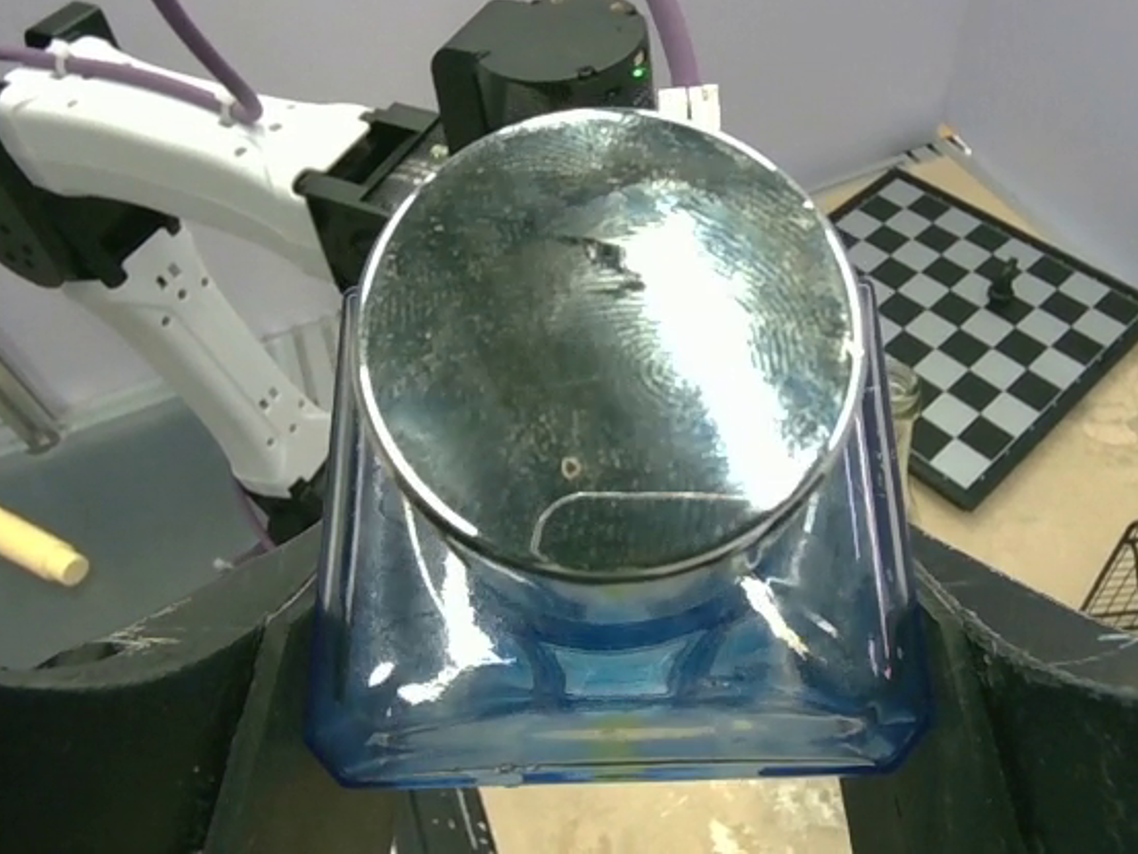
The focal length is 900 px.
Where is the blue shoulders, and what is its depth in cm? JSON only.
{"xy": [601, 692], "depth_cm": 8.3}
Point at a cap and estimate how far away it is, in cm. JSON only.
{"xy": [614, 350], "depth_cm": 8.7}
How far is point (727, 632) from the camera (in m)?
0.085
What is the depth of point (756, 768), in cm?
8.7
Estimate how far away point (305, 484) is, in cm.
61.9
